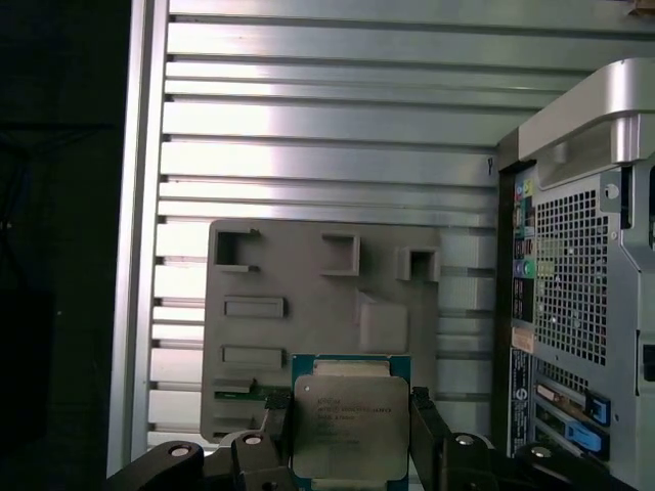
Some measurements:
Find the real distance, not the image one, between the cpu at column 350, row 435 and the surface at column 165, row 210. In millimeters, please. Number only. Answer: 313
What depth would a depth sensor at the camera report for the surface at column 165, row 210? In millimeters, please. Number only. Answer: 393
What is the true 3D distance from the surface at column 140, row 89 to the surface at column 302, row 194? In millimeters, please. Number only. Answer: 189
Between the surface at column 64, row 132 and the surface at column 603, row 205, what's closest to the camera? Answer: surface at column 603, row 205
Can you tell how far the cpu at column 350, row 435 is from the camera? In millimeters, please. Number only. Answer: 149
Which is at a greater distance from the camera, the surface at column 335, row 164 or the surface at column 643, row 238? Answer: surface at column 335, row 164
